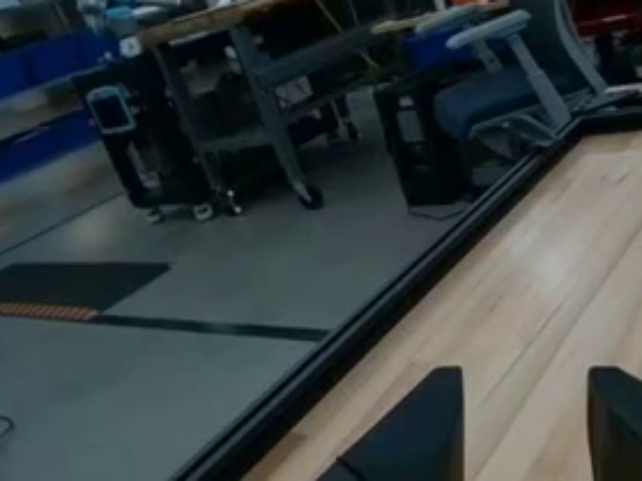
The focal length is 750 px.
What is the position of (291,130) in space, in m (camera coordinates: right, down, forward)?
(-0.119, -0.501, 3.535)

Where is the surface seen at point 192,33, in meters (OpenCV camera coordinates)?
(-0.491, -0.822, 3.178)

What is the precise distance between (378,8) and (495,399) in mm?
3595

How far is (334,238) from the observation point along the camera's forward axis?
277.9 centimetres

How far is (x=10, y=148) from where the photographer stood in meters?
4.079

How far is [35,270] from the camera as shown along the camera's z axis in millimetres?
3709

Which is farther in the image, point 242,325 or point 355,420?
point 242,325

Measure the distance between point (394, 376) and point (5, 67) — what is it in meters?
3.925

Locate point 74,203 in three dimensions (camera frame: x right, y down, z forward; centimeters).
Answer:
(-131.0, -19.4, 445.3)

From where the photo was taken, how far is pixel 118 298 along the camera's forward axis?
115.17 inches

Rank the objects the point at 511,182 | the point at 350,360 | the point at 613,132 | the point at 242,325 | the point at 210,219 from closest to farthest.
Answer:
the point at 350,360 < the point at 511,182 < the point at 613,132 < the point at 242,325 < the point at 210,219

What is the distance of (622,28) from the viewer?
250.0cm

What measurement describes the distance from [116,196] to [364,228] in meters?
2.199

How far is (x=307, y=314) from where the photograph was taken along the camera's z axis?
2232 mm

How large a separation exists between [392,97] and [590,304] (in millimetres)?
2260

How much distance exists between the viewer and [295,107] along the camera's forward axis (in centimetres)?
333.0

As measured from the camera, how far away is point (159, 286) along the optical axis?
9.543 feet

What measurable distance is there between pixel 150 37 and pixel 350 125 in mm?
1081

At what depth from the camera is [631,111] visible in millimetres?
733

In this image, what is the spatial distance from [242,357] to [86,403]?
0.446m

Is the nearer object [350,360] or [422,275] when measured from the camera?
[350,360]

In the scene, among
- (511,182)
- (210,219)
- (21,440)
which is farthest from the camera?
(210,219)

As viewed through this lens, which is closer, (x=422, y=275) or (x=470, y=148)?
(x=422, y=275)
